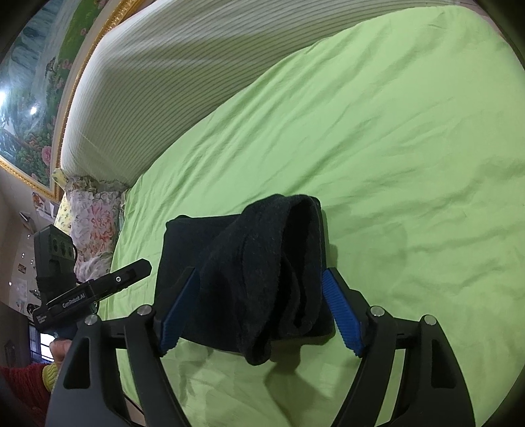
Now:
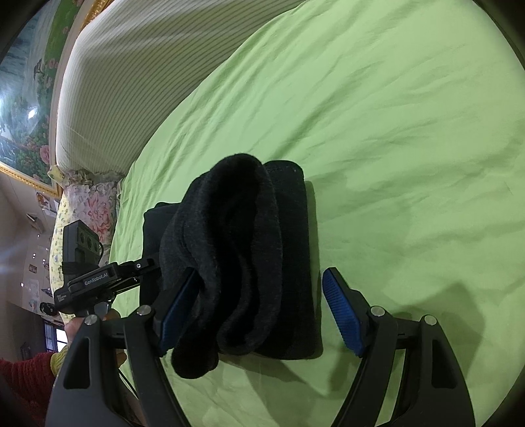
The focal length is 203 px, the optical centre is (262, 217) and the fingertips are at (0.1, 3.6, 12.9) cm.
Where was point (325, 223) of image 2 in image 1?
[333, 241]
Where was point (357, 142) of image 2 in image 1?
[358, 182]
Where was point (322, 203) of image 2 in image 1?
[331, 226]
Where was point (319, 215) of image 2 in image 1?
[330, 236]
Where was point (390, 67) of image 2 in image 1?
[388, 120]
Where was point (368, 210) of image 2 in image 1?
[365, 232]
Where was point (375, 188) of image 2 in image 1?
[369, 217]
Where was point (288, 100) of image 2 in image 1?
[304, 140]
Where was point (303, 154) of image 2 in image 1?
[316, 188]
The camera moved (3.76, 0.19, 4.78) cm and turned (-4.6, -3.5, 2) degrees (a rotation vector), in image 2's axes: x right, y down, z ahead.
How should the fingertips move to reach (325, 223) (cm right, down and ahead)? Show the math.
Match in image 1: (333, 241)
Lens distortion: too large to triangulate
Estimated depth ≈ 14.0 cm
Right of the camera ≈ 4.5 cm
Down from the camera ≈ 0.4 cm
Offset = (right, down, depth) - fingertips = (4.5, 0.4, 14.0) - (0.1, 3.6, 12.9) = (4.4, -3.2, 1.1) cm
Would the fingertips close on that exact spot? no
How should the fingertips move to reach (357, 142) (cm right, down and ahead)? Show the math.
Match in image 1: (358, 182)
Lens distortion: too large to triangulate
Estimated depth ≈ 13.3 cm
Right of the camera ≈ 7.2 cm
Down from the camera ≈ -5.7 cm
Offset = (right, down, depth) - fingertips = (7.2, -5.7, 13.3) - (0.1, 3.6, 12.9) = (7.1, -9.3, 0.4) cm
Would the fingertips close on that exact spot? no
